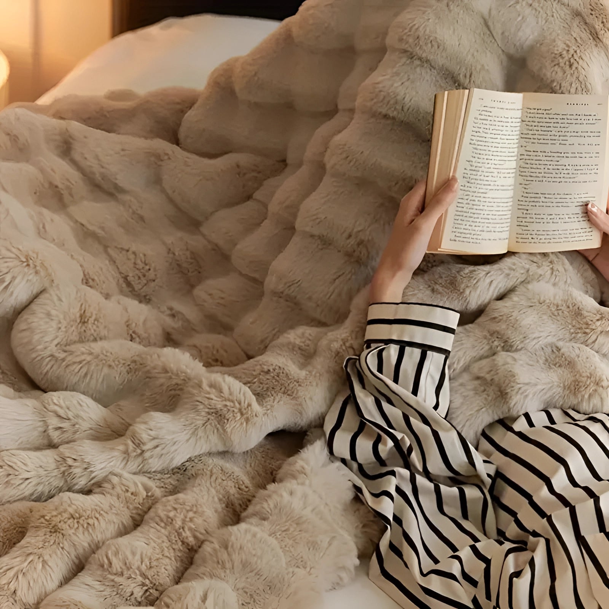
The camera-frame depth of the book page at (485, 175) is 44.0 inches.
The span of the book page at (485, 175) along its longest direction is 7.7 inches.
